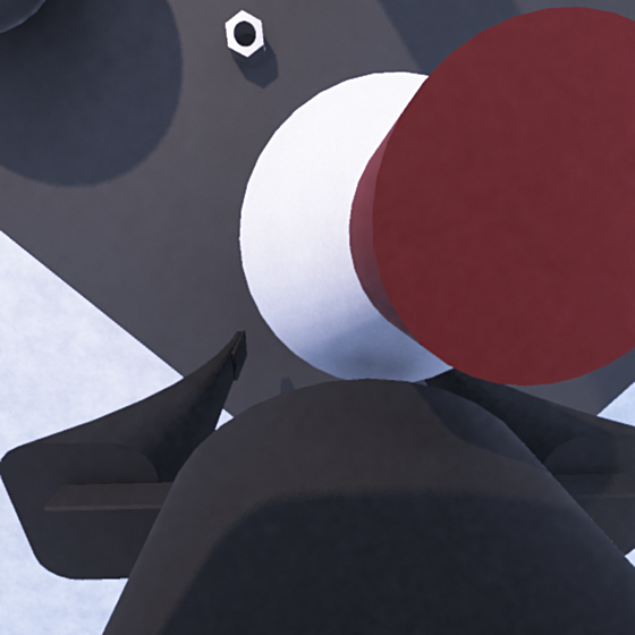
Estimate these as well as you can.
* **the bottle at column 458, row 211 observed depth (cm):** 2.6
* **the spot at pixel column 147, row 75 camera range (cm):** 15.5
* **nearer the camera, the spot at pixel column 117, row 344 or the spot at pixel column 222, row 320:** spot at pixel column 222, row 320
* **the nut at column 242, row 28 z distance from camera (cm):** 15.0
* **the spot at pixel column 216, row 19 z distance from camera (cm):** 15.2
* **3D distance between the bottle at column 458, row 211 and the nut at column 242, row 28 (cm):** 18.4
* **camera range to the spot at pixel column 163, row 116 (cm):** 15.8
